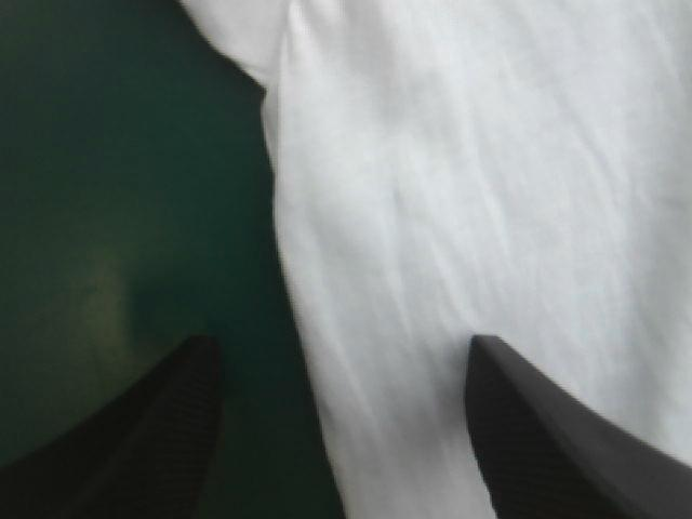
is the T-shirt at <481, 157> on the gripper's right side Yes.
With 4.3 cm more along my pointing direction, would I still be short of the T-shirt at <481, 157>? No.
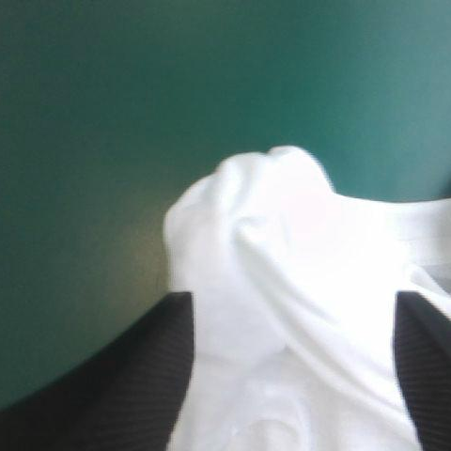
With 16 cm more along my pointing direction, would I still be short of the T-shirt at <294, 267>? No.
